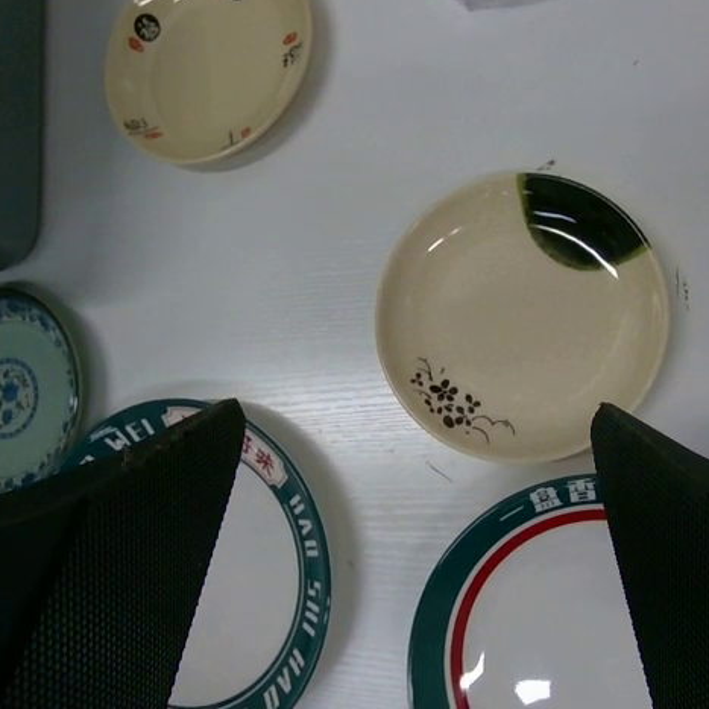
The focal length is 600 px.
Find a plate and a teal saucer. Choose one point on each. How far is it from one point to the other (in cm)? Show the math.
Plate: pixel (524, 295), depth ≈ 31.9 cm
Teal saucer: pixel (8, 363), depth ≈ 39.8 cm
Offset across the image ≈ 33.9 cm
Depth offset = 39.8 - 31.9 = 7.9 cm
Total distance = √(offset across the image² + depth offset²) = √(33.9² + 7.9²) = 34.8 cm
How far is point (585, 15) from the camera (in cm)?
33.4
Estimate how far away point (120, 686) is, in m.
0.094
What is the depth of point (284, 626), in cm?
32.5
